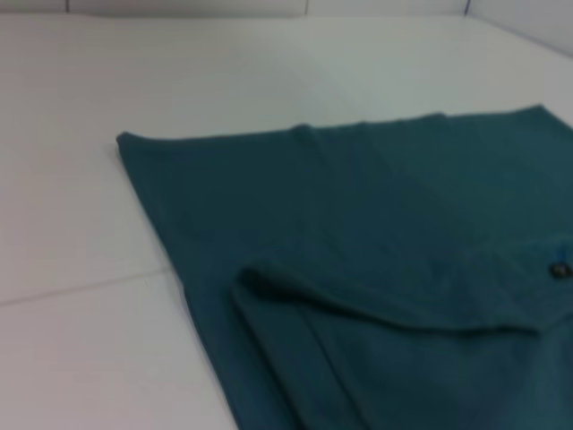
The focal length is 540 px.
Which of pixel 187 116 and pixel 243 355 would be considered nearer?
pixel 243 355

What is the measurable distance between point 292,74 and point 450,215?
33.5 cm

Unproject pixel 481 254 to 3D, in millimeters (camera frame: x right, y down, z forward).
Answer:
(155, 28, 424)

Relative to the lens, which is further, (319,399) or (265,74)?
(265,74)

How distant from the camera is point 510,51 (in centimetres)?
94.0

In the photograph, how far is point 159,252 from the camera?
14.97 inches

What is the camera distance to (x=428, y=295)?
375mm

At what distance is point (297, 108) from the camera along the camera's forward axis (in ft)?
2.044

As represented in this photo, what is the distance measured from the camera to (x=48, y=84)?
588 mm

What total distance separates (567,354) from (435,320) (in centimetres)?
8.1

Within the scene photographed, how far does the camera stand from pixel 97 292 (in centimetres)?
34.0

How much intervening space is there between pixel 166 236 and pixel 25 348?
12.3 cm

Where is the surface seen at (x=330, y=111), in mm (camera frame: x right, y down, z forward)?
(58, -124, 630)

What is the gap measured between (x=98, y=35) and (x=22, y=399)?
1.927 ft

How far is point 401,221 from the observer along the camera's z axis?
0.450m

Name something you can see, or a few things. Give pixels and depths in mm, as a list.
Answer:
- shirt (385, 270): 393 mm

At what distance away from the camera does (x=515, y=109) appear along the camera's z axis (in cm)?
70.3

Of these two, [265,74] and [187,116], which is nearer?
[187,116]
